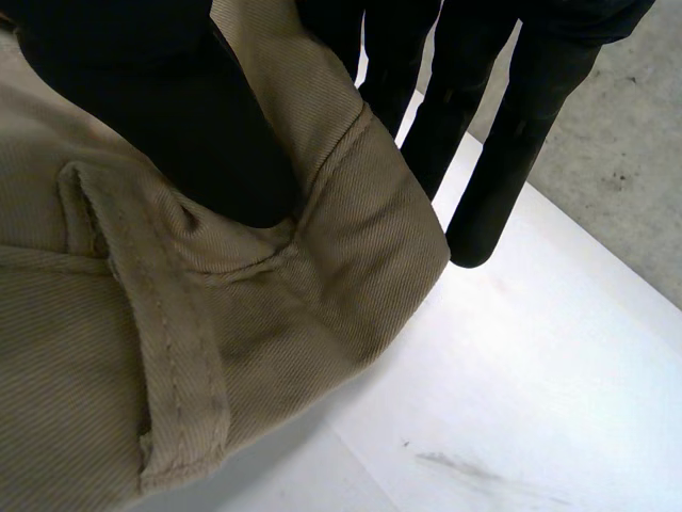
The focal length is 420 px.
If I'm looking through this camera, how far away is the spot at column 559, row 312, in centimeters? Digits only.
32.8
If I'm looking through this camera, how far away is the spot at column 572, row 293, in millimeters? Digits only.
372
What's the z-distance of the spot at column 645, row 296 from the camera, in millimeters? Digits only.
487
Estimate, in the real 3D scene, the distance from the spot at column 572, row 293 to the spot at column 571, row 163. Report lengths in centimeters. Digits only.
27.0
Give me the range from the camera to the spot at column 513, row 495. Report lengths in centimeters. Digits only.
17.3
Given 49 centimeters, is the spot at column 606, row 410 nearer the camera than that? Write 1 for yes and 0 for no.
1
